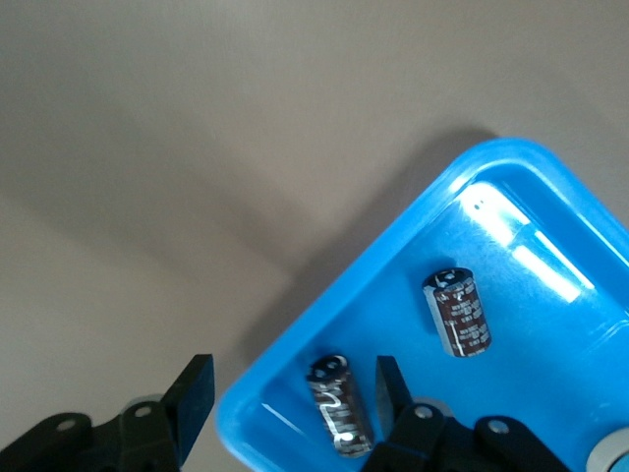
Prompt: Suppose the robot wants the tray at (507,215) dead centre in its view. Should it rotate the camera left or right?
Response: right

Prompt: Would a gripper entering from the right border of the photo reach the dark cylindrical electrolytic capacitor at (450,292) sooner than one entering from the left border?
Response: yes

